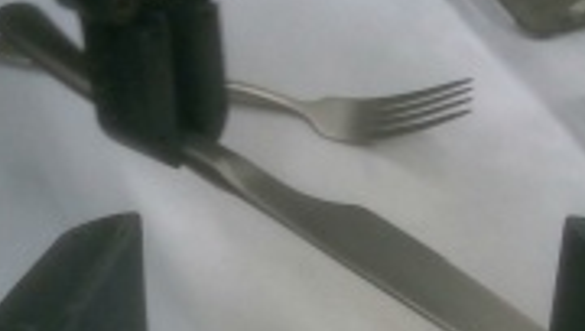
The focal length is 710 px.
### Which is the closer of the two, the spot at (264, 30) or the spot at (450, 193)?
The spot at (450, 193) is in front.

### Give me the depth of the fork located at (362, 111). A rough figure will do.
The depth is 11 in.

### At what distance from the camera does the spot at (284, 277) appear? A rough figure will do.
Estimated at 9 in.

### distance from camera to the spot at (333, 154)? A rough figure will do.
Maybe 11 in.

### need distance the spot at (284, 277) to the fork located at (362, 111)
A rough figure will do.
Somewhere around 3 in.

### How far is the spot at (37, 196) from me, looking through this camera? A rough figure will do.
That's 10 in.

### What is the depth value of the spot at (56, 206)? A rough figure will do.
It's 10 in away.

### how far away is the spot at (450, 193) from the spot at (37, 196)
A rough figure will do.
Roughly 6 in.

